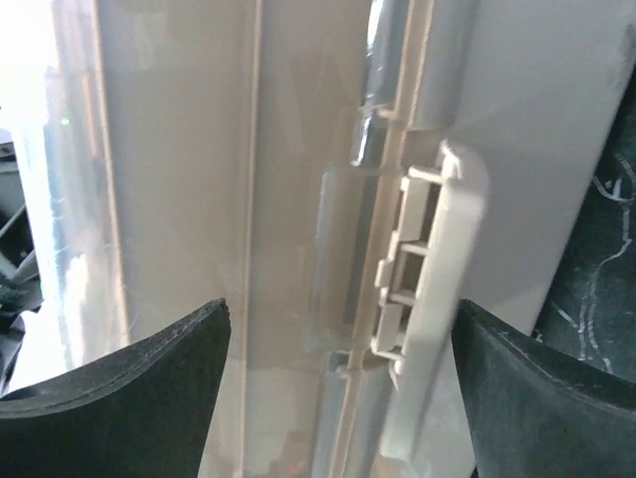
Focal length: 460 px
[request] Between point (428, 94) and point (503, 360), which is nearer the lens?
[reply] point (503, 360)
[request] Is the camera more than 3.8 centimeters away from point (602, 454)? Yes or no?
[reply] yes
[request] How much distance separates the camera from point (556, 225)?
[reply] ~17.7 centimeters
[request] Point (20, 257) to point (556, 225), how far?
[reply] ~27.9 centimeters
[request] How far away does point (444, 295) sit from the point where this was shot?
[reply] ~12.5 centimeters
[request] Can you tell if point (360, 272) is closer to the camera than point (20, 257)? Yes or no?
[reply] yes
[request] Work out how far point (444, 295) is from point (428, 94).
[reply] ~5.9 centimeters
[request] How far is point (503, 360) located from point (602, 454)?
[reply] ~3.7 centimeters
